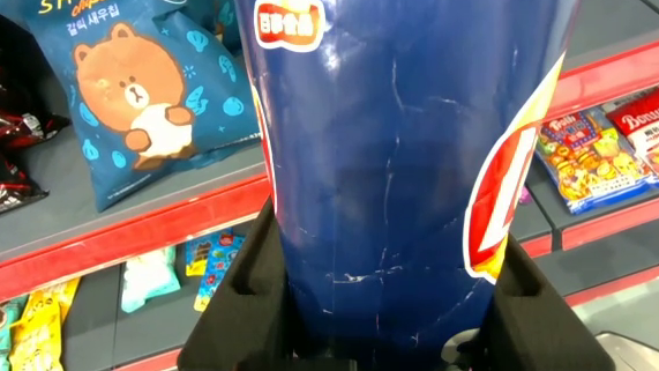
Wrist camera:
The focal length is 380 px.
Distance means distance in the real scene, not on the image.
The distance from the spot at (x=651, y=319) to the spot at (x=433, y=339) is 123.8 centimetres.
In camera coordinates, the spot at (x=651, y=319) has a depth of 92.9 centimetres.
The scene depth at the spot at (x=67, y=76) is 30.4 centimetres.
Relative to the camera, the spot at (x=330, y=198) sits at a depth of 5.3 centimetres.
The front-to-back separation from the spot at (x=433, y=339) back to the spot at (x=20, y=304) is 76.9 centimetres.
